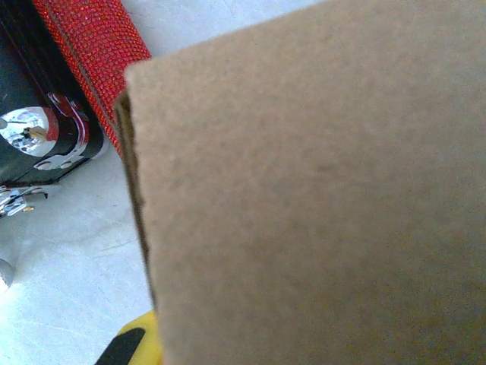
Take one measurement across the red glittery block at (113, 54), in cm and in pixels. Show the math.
Physical size ≈ 3.7 cm
Edges: (75, 76), (140, 39)
Size in pixels = √((140 - 75)² + (76 - 39)²) = 75 px
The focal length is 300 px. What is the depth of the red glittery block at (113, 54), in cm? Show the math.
Depth = focal length · physical size / size in pixels = 300 · 3.7 / 75 = 14.8 cm
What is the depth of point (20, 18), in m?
0.135
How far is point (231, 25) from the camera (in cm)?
16.8
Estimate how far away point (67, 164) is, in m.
0.151
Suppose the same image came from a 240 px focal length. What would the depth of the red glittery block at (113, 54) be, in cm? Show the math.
Depth = focal length · physical size / size in pixels = 240 · 3.7 / 75 = 11.8 cm
